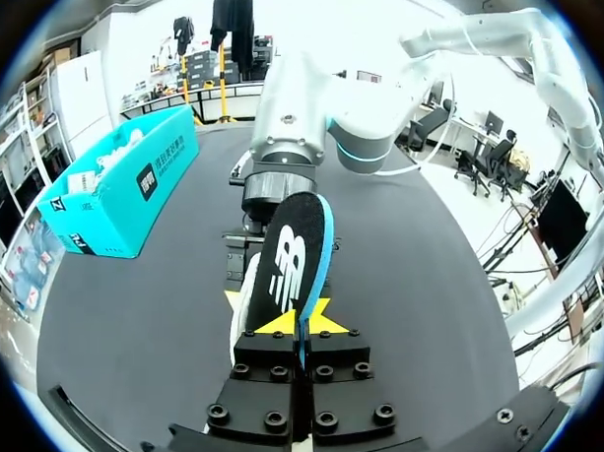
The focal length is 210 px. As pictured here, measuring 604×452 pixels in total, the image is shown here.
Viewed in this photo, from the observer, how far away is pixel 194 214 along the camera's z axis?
366 mm

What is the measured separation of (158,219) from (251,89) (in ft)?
9.416

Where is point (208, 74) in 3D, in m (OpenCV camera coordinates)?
(-1.133, -1.854, 1.842)

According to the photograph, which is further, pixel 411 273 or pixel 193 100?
pixel 193 100

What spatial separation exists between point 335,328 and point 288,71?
0.301 m

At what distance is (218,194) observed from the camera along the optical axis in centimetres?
41.1

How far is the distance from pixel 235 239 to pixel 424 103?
3288 millimetres

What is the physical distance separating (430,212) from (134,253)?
62.1 centimetres

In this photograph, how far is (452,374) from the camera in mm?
180

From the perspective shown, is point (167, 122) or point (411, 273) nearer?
point (411, 273)

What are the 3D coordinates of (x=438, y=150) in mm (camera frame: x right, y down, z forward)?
(2507, -1413, 3040)

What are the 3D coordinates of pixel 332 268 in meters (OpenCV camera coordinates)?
(0.046, 0.064, 0.306)

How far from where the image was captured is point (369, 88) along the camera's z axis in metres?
0.243

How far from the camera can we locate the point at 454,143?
9.668 ft

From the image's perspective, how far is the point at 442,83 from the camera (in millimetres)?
1837

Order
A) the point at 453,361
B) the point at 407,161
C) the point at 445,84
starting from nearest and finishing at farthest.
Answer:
1. the point at 453,361
2. the point at 407,161
3. the point at 445,84

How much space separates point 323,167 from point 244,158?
285 millimetres

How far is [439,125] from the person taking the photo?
1.635m

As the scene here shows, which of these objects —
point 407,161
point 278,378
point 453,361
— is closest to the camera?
point 278,378

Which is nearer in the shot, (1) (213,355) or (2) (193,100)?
(1) (213,355)

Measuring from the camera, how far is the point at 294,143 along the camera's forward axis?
0.726 feet

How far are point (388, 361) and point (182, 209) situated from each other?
44.2 cm

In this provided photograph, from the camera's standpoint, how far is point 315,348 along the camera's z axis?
0.239 ft
